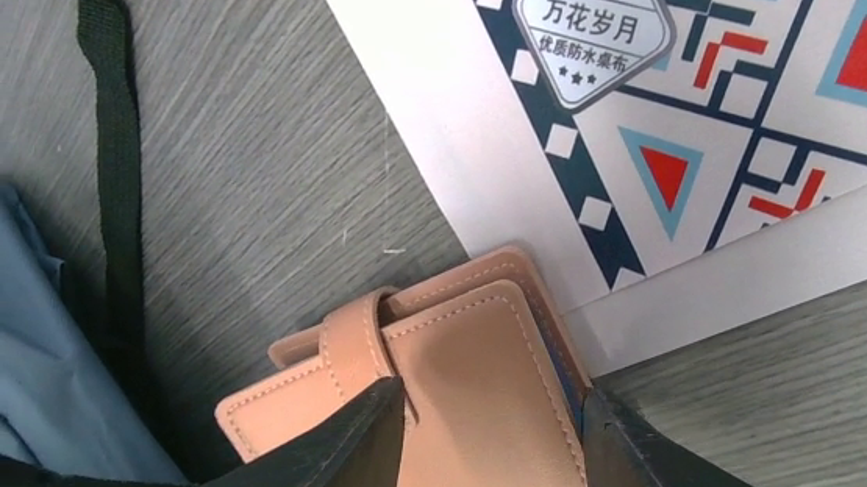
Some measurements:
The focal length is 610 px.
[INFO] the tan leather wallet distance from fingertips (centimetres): 1.4
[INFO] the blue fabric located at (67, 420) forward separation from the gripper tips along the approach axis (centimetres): 3.6
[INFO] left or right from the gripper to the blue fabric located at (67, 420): left
